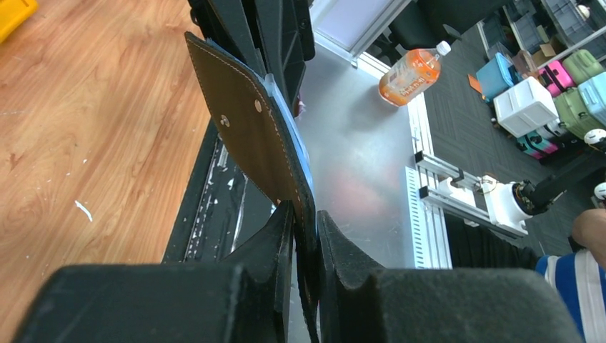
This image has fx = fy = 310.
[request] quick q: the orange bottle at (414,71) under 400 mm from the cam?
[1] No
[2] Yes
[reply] 1
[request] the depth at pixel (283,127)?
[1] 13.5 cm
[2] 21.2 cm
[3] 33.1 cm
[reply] 1
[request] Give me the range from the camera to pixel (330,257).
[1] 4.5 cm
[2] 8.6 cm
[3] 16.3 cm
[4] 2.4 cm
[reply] 2
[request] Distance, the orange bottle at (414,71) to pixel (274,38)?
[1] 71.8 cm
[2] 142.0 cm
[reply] 1
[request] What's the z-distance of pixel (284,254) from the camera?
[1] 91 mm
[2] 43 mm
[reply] 1
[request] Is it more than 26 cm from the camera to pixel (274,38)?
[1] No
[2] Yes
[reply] 1
